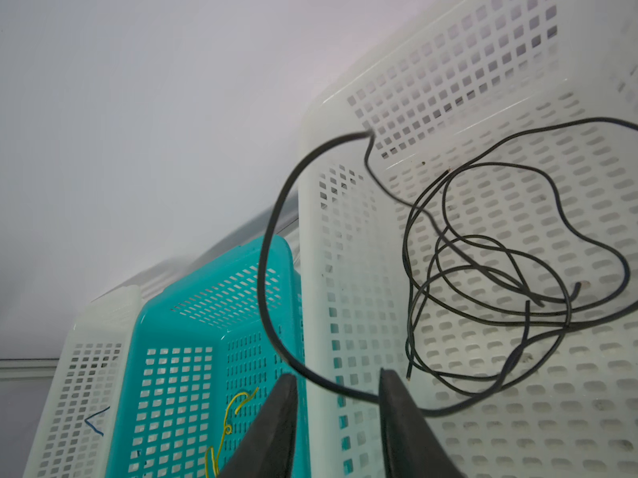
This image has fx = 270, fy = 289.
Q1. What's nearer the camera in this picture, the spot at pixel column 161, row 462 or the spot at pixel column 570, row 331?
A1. It looks like the spot at pixel column 570, row 331 is nearer.

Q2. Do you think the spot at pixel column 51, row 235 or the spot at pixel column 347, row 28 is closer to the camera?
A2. Going with the spot at pixel column 347, row 28.

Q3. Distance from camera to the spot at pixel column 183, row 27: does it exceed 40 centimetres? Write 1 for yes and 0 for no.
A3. 0

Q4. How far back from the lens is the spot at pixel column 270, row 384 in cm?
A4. I'd say 32.2 centimetres.

